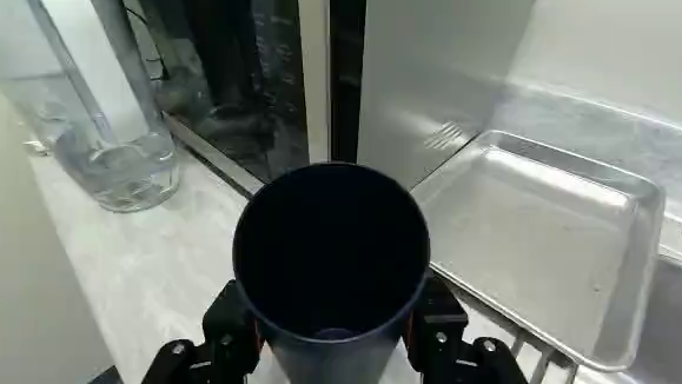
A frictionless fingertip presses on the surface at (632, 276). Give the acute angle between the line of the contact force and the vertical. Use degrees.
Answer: 57
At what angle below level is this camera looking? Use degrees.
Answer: 40
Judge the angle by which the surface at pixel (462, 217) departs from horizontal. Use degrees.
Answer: 3
